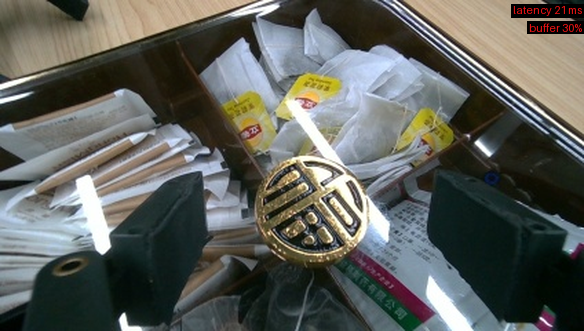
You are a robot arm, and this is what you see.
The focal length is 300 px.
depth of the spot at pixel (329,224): 3.3 inches
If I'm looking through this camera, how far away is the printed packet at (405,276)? 4.7 inches
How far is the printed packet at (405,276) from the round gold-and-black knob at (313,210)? 2.5 inches
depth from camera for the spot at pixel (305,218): 3.3 inches
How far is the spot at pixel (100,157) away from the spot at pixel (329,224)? 4.7 inches
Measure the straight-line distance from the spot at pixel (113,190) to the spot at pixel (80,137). 1.4 inches
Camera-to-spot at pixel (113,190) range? 5.3 inches
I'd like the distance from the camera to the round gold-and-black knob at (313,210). 3.4 inches
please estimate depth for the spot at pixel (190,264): 3.1 inches
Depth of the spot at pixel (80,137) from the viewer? 5.7 inches
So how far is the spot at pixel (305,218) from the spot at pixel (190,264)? 1.3 inches
